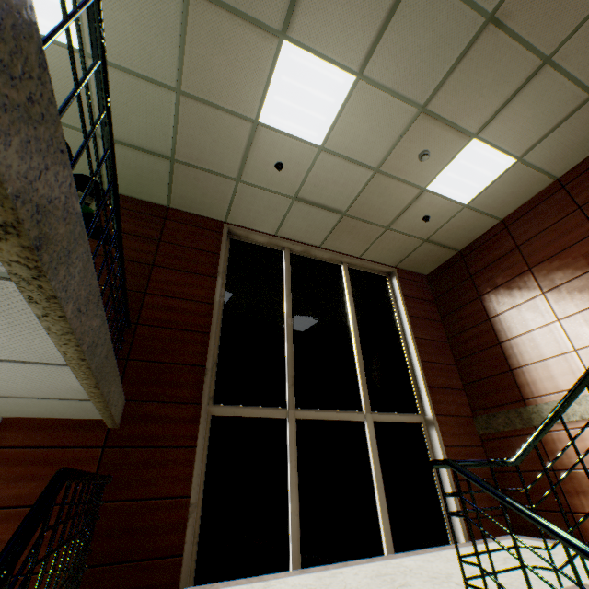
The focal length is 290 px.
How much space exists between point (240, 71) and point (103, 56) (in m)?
2.58

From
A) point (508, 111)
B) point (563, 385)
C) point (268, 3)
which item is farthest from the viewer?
point (563, 385)

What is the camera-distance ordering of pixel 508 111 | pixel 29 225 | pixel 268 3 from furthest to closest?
1. pixel 508 111
2. pixel 268 3
3. pixel 29 225

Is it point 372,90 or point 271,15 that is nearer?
point 271,15

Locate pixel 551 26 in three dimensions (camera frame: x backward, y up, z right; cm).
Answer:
(-326, 297, 285)

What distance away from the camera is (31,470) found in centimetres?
293

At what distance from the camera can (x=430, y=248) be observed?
6.43 metres

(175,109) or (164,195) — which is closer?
(175,109)

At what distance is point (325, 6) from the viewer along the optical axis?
306cm

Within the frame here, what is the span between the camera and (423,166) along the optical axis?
4.70 meters

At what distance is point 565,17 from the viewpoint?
10.5 feet

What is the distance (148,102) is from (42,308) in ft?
12.5

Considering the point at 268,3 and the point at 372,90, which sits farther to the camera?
the point at 372,90

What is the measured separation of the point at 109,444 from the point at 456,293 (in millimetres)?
6657

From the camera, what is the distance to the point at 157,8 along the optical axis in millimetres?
3023

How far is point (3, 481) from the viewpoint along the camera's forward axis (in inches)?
111

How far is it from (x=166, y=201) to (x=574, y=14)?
18.9 ft

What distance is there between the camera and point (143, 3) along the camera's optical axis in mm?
2984

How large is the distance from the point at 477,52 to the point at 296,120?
2.23m

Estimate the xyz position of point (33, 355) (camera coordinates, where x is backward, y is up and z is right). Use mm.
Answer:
(-1656, -344, -1467)

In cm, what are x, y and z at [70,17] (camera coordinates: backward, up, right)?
(-112, 105, -85)

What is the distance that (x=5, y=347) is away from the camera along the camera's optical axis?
1.54 metres

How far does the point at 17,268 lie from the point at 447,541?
604cm
